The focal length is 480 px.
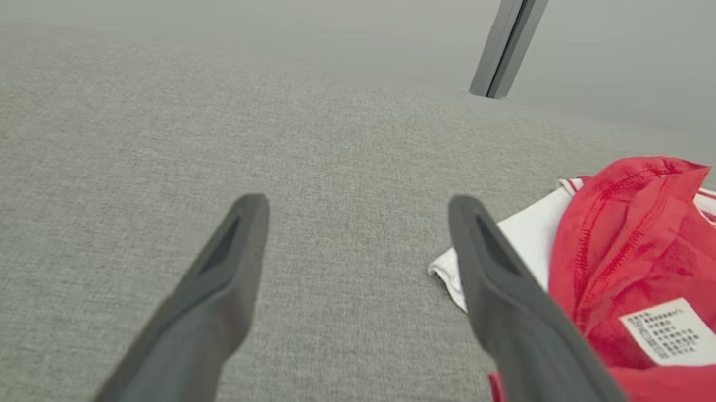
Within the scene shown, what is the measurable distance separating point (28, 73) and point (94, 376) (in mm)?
243

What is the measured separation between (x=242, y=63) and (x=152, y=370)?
355mm

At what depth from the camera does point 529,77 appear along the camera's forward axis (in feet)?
2.363

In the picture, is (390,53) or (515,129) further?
(390,53)

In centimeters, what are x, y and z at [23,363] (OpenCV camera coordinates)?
(-11.3, 5.5, 16.5)

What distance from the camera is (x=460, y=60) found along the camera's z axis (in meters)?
0.695

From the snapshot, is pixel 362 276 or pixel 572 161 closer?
pixel 362 276

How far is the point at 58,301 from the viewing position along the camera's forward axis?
0.184 meters

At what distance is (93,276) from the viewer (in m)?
0.195

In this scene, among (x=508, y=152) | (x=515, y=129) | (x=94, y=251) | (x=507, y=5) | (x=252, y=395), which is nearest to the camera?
(x=252, y=395)

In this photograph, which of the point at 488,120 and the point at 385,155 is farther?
the point at 488,120

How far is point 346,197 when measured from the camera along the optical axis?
0.259 m

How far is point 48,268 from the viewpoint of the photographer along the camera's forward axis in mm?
195

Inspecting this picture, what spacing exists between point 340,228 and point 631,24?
25.15 inches

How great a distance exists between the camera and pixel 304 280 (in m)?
0.211

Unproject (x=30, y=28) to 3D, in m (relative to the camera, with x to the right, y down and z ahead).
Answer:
(-0.263, -0.139, 0.379)

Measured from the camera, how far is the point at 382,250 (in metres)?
0.233

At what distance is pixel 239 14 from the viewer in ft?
2.175

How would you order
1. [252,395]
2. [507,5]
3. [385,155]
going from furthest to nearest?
[507,5]
[385,155]
[252,395]

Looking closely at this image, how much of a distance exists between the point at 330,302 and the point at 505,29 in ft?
1.941

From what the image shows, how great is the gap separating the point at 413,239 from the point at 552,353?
0.571 feet

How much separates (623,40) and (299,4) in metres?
0.472

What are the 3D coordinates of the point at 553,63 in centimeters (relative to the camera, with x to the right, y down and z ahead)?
(29.5, -20.8, 70.1)
